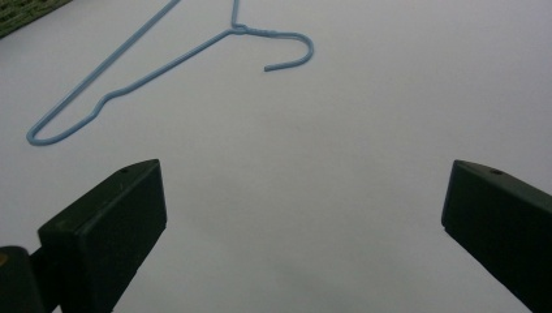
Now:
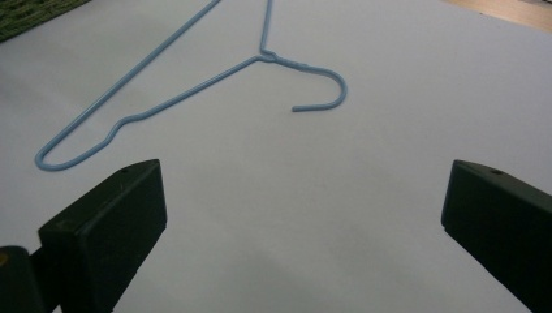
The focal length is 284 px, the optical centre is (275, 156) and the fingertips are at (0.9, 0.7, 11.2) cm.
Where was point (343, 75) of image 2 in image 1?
[310, 36]
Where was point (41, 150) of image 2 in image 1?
[31, 128]
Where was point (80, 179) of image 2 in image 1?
[69, 151]
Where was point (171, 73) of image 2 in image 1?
[150, 53]
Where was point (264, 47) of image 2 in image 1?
[236, 21]
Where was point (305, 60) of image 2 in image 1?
[273, 27]
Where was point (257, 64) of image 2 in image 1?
[229, 37]
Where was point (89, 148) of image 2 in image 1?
[77, 122]
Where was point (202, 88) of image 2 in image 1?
[180, 61]
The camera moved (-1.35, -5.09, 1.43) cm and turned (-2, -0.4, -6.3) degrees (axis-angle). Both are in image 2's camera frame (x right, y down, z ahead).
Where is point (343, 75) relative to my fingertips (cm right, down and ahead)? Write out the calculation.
In image 1: (310, 36)
Lens distortion: small
Corrected for the turn = (310, 36) rotated by (2, 0.4, 6.3) degrees = (326, 29)
Shift in y = 29 - 75 = -46 px
Pixels from centre = 29 - 156 = -127 px
Depth = (focal length × move down - pixels from centre × move ahead) / shift = (284 × (-5.09) - (-127) × 1.43) / (-46) = (-1445.56 - (-181.61)) / (-46) = -1263.95 / (-46) = 27.5 cm
Right of the camera = (x - centre x) × depth / focal length = (343 - 275) × 27.5 / 284 = 6.6 cm
Down from the camera = (y - centre y) × depth / focal length = (75 - 156) × 27.5 / 284 = -7.8 cm
From the fingertips = (right, down, depth) - fingertips = (6.6, -7.8, 27.5) - (0.9, 0.7, 11.2) = (5.7, -8.5, 16.3) cm
If I closed now, would that point be between the fingertips? no
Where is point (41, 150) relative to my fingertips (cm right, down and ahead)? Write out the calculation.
In image 1: (31, 128)
Lens distortion: small
Corrected for the turn = (31, 128) rotated by (2, 0.4, 6.3) degrees = (38, 92)
Shift in y = 92 - 150 = -58 px
Pixels from centre = 92 - 156 = -64 px
Depth = (focal length × move down - pixels from centre × move ahead) / shift = (284 × (-5.09) - (-64) × 1.43) / (-58) = (-1445.56 - (-91.52)) / (-58) = -1354.04 / (-58) = 23.3 cm
Right of the camera ≈ -19.4 cm
Down from the camera ≈ -0.5 cm
From the fingertips = (right, down, depth) - fingertips = (-19.4, -0.5, 23.3) - (0.9, 0.7, 11.2) = (-20.3, -1.2, 12.1) cm
If I closed now, would that point be between the fingertips? no
